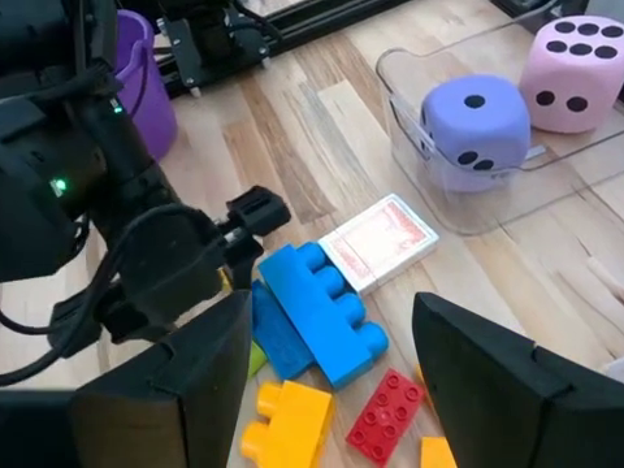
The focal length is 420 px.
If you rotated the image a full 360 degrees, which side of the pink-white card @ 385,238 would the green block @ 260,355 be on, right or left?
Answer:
Left
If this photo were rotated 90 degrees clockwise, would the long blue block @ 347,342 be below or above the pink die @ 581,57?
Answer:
Above
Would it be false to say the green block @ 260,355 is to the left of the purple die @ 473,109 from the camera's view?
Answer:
No
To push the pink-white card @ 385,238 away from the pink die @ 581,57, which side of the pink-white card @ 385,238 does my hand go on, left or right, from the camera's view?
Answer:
Right
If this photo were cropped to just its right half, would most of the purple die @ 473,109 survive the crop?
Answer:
Yes
